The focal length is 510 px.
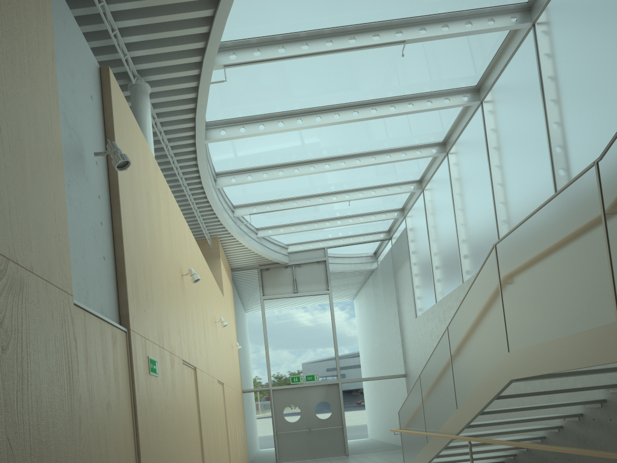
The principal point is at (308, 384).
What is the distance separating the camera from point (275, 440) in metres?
14.5

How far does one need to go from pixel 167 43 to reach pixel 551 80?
4546mm

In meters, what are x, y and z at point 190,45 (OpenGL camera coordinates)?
(-1.27, 3.62, -5.47)

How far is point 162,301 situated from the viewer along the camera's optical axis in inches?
200

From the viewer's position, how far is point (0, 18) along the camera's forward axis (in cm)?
227

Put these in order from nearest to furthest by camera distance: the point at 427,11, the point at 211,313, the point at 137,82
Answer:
the point at 137,82 → the point at 427,11 → the point at 211,313

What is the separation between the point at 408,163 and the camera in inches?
417

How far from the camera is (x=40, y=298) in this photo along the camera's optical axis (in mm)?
2393

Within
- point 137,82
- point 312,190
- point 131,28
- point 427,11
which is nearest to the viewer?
point 131,28

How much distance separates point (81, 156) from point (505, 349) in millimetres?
3732

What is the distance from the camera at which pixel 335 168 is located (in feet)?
32.1

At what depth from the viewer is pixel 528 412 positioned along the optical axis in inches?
300

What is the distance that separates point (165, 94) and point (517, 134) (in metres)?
4.78

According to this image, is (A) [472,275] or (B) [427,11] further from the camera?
(A) [472,275]

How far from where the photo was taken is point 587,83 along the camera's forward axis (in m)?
5.59

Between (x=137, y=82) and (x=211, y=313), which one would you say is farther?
(x=211, y=313)

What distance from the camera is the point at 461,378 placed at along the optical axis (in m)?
5.87

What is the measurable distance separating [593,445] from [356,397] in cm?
884

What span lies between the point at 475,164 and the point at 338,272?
6.53m

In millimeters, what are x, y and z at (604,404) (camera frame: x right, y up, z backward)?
(3347, -226, -5786)

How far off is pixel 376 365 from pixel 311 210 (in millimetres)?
4763

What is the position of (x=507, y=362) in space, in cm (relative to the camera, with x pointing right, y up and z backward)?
(180, 20, -462)

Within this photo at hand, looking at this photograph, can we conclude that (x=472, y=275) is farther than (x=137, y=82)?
Yes
